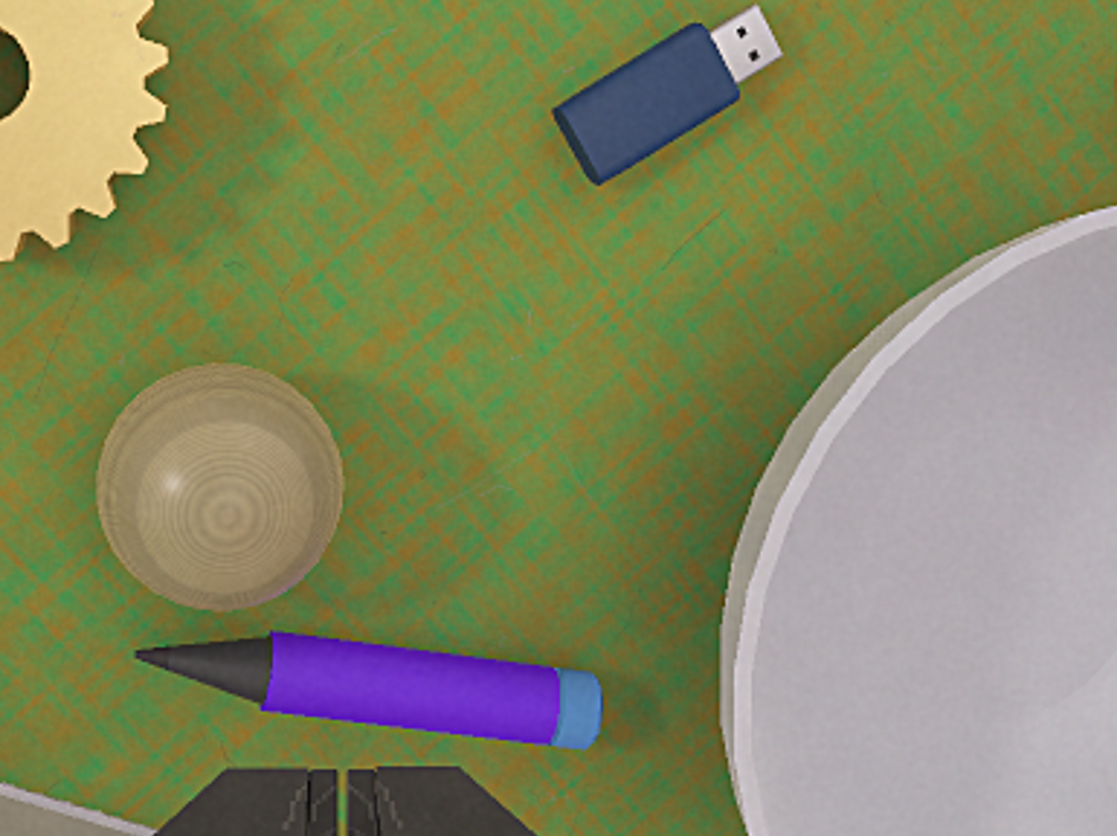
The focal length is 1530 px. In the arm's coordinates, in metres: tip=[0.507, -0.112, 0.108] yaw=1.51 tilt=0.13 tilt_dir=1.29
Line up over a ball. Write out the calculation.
Ball: at (219, 486)
Going straight down, the gripper lands at: (250, 516)
Offset right in the picture ≈ -0.004 m
Offset up in the picture ≈ 0.006 m
Picture right, in the arm's axes = (cos(yaw), sin(yaw)) = (cos(1.51), sin(1.51)) = (0.061, 0.998)
Picture up, in the arm's axes = (-sin(yaw), cos(yaw)) = (-0.998, 0.061)
Move = offset right × picture right + offset up × picture up = -0.004 × (0.061, 0.998) + 0.006 × (-0.998, 0.061) = (-0.006, -0.004) m
Target = tip + move = (0.507, -0.112) + (-0.006, -0.004) = (0.501, -0.116) m
Length of the move = √((-0.006)² + (-0.004)²) = 0.007 m
Already lined up (within 0.02 m)? 0.007 < 0.02, so yes
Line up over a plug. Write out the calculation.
Plug: at (665, 91)
Going straight down, the gripper lands at: (250, 516)
Offset right in the picture ≈ 0.080 m
Offset up in the picture ≈ 0.069 m
Picture right, in the arm's axes = (cos(yaw), sin(yaw)) = (cos(1.51), sin(1.51)) = (0.061, 0.998)
Picture up, in the arm's axes = (-sin(yaw), cos(yaw)) = (-0.998, 0.061)
Move = offset right × picture right + offset up × picture up = 0.080 × (0.061, 0.998) + 0.069 × (-0.998, 0.061) = (-0.064, 0.084) m
Target = tip + move = (0.507, -0.112) + (-0.064, 0.084) = (0.443, -0.028) m
Length of the move = √((-0.064)² + 0.084²) = 0.106 m
Already lined up (within 0.02 m)? 0.106 ≥ 0.02, so no
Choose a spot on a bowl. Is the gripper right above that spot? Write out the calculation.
Bowl: at (1031, 576)
Going straight down, the gripper lands at: (250, 516)
Offset right in the picture ≈ 0.161 m
Offset up in the picture ≈ -0.029 m
Picture right, in the arm's axes = (cos(yaw), sin(yaw)) = (cos(1.51), sin(1.51)) = (0.061, 0.998)
Picture up, in the arm's axes = (-sin(yaw), cos(yaw)) = (-0.998, 0.061)
Move = offset right × picture right + offset up × picture up = 0.161 × (0.061, 0.998) + (-0.029) × (-0.998, 0.061) = (0.039, 0.159) m
Target = tip + move = (0.507, -0.112) + (0.039, 0.159) = (0.546, 0.047) m
Length of the move = √(0.039² + 0.159²) = 0.164 m
Lined up (within 0.02 m)? 0.164 ≥ 0.02, so no
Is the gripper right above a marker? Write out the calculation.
Marker: at (396, 686)
Going straight down, the gripper lands at: (250, 516)
Offset right in the picture ≈ 0.029 m
Offset up in the picture ≈ -0.040 m
Picture right, in the arm's axes = (cos(yaw), sin(yaw)) = (cos(1.51), sin(1.51)) = (0.061, 0.998)
Picture up, in the arm's axes = (-sin(yaw), cos(yaw)) = (-0.998, 0.061)
Move = offset right × picture right + offset up × picture up = 0.029 × (0.061, 0.998) + (-0.040) × (-0.998, 0.061) = (0.042, 0.027) m
Target = tip + move = (0.507, -0.112) + (0.042, 0.027) = (0.549, -0.085) m
Length of the move = √(0.042² + 0.027²) = 0.050 m
Lined up (within 0.02 m)? 0.050 ≥ 0.02, so no
